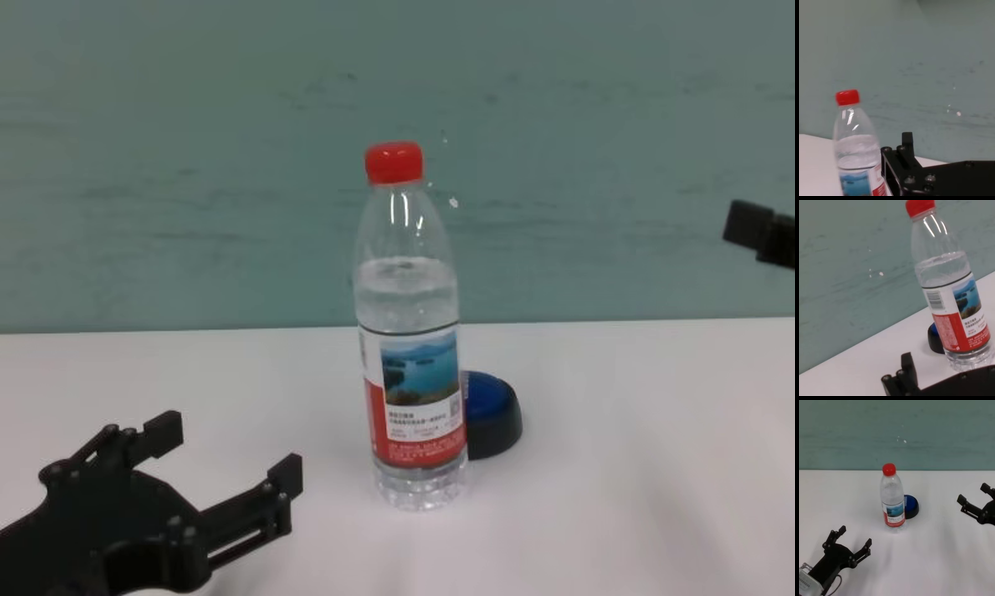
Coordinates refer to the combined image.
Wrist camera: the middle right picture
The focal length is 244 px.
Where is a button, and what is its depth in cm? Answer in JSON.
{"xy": [933, 336], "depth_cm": 39.7}
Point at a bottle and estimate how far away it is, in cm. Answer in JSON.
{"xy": [951, 286], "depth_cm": 27.8}
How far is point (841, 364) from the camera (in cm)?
48.6
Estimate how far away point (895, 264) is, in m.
0.575
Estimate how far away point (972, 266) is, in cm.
67.4
